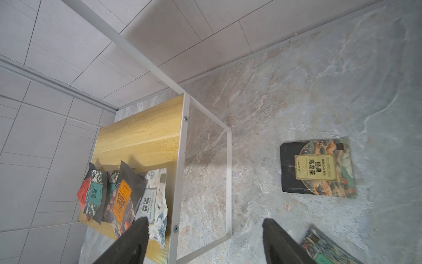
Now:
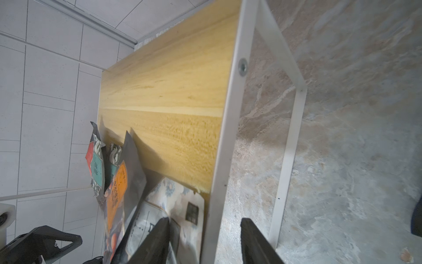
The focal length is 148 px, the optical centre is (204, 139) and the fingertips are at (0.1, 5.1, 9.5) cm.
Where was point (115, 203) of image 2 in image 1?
[124, 204]
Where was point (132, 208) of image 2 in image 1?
[138, 199]
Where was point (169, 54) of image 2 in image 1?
[156, 115]
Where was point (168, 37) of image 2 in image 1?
[154, 109]
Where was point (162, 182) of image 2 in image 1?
[147, 174]
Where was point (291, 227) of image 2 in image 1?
[237, 215]
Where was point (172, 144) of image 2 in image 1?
[158, 153]
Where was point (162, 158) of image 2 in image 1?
[153, 162]
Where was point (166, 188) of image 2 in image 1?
[150, 176]
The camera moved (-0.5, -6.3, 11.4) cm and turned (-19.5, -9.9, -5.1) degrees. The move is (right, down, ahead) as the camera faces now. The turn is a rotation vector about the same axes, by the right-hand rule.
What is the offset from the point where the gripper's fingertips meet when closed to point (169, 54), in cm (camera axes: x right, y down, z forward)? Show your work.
In image 1: (156, 115)
Lens distortion: small
Without the rotation = (156, 115) rotated by (19.5, 9.9, 5.1) degrees = (184, 57)
Disparity in x = 184 - 169 = 15 px
Pixels from centre = 184 - 204 = -20 px
Depth = (focal length * move right - pixels from centre * move ahead) / disparity = (148 * (-0.5) - (-20) * 11.4) / 15 = (-74 - (-228)) / 15 = 154 / 15 = 10.3 cm
Right of the camera: about -2.5 cm
Down from the camera: about -5.5 cm
Offset = (right, down, depth) - fingertips = (-2.5, -5.5, 10.3) - (0.1, 5.1, 9.5) = (-2.6, -10.6, 0.8) cm
Between the fingers? no
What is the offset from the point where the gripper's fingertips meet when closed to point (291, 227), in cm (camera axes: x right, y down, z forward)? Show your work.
In image 1: (237, 215)
Lens distortion: small
Without the rotation = (237, 215) rotated by (19.5, 9.9, 5.1) degrees = (256, 164)
Disparity in y = 164 - 227 = -63 px
Pixels from centre = 164 - 139 = 25 px
Depth = (focal length * move down - pixels from centre * move ahead) / disparity = (148 * (-6.3) - 25 * 11.4) / (-63) = (-932.4 - 285) / (-63) = -1217.4 / (-63) = 19.3 cm
Right of the camera: about 11.4 cm
Down from the camera: about 10.6 cm
Offset = (right, down, depth) - fingertips = (11.4, 10.6, 19.3) - (0.1, 5.1, 9.5) = (11.3, 5.5, 9.8) cm
Between the fingers? no
